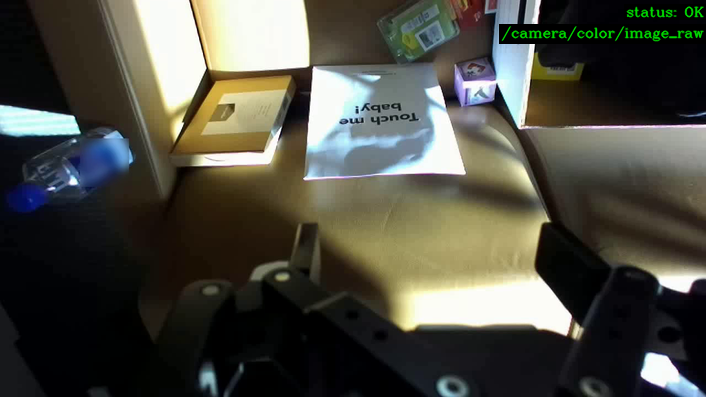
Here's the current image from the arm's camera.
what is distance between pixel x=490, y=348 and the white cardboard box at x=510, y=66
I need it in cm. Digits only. 63.7
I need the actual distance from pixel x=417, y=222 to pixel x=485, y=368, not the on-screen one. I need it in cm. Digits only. 48.1
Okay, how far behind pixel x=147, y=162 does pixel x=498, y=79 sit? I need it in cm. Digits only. 10.5
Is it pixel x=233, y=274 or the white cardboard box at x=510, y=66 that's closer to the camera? pixel x=233, y=274
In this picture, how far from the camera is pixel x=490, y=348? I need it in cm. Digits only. 9.0
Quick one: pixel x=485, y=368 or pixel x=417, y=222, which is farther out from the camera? pixel x=417, y=222
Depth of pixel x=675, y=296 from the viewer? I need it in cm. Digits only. 11.5
